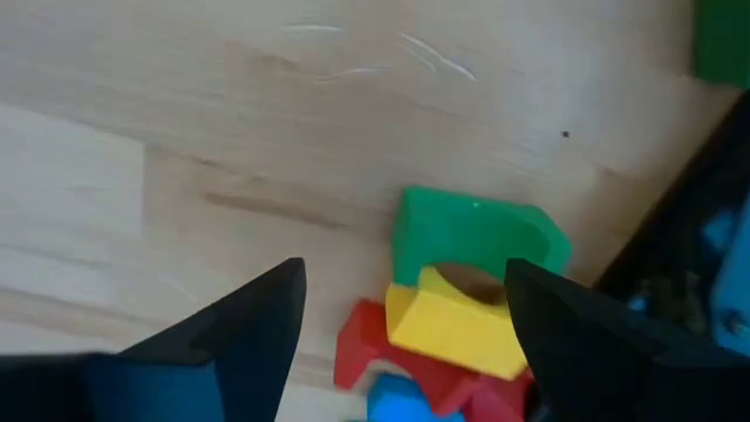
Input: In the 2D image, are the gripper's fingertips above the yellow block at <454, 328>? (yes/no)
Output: Yes
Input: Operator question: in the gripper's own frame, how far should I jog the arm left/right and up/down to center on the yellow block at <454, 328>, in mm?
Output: Right: 21 millimetres / down: 40 millimetres
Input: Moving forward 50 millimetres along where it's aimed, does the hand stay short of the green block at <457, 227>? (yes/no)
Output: No
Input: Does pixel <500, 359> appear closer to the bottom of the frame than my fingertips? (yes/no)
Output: Yes
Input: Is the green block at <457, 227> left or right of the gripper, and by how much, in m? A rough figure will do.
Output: Right: 0.02 metres
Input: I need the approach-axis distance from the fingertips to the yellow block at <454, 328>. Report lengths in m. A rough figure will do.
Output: 0.03 metres
